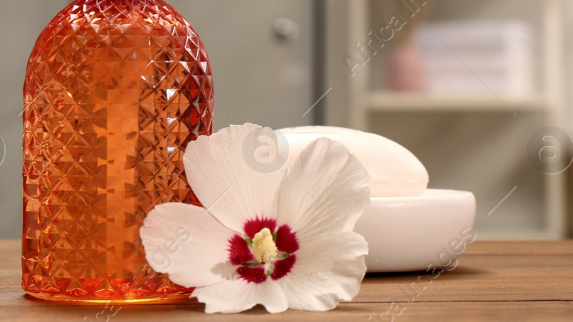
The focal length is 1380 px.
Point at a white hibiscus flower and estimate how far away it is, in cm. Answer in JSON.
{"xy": [263, 226], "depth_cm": 59.8}
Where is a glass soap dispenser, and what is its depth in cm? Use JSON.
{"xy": [110, 117], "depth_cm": 58.4}
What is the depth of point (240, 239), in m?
0.592
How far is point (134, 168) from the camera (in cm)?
58.5
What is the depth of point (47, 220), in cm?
58.6
